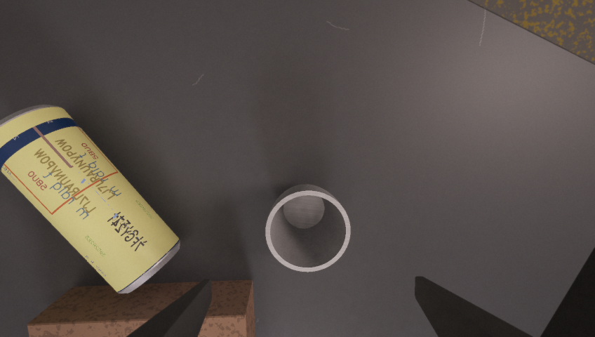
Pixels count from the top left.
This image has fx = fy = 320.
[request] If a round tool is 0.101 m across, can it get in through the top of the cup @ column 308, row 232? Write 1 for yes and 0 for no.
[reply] 0
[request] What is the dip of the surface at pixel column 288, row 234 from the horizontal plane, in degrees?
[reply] 77
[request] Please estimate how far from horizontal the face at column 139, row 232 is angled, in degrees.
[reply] 52
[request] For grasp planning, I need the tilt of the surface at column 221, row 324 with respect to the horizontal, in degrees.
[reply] 0
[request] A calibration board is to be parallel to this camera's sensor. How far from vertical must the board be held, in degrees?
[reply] 80
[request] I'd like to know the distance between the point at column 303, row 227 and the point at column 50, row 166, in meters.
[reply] 0.177
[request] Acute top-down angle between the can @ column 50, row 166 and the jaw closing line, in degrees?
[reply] 53
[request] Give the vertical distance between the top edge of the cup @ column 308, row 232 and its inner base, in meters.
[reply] 0.052
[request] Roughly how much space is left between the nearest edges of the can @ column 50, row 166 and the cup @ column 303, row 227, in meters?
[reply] 0.070
